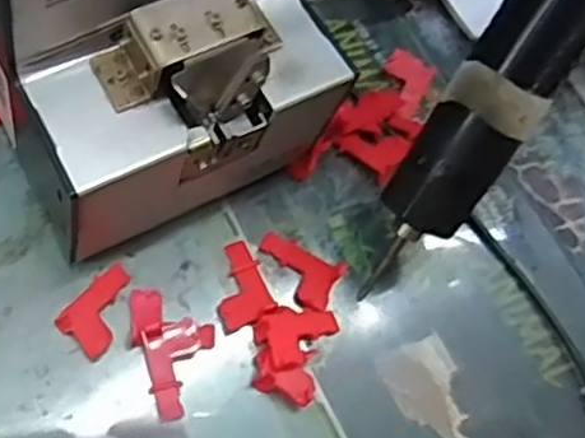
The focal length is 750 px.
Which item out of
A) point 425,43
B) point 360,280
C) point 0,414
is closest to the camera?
point 0,414

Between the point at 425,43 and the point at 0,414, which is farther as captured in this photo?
the point at 425,43

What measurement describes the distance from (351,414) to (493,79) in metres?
0.147

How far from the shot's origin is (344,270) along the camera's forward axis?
14.02 inches

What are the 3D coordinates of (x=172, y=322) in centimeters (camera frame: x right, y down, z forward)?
(-5.2, 4.4, 32.4)

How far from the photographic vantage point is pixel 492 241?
38.3cm

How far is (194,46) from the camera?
260 millimetres

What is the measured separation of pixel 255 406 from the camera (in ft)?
1.072

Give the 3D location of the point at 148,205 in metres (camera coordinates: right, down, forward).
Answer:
(-0.060, -0.005, 0.310)

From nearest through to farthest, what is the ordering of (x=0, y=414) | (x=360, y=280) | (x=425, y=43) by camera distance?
(x=0, y=414) < (x=360, y=280) < (x=425, y=43)

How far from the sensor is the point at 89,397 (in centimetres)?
30.7

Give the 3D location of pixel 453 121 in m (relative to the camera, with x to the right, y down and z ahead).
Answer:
(0.061, -0.040, 0.315)

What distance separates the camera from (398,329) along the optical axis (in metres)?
0.357

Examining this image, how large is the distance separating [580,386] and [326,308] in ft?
0.363

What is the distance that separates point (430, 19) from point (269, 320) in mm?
200

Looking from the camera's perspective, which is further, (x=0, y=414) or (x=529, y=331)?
(x=529, y=331)

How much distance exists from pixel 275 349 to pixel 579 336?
5.49 inches

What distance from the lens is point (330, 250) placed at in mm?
360

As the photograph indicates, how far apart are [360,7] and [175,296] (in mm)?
196

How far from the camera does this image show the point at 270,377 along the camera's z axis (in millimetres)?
321

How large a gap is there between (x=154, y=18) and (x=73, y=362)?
148 millimetres

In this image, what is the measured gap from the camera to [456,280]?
370mm
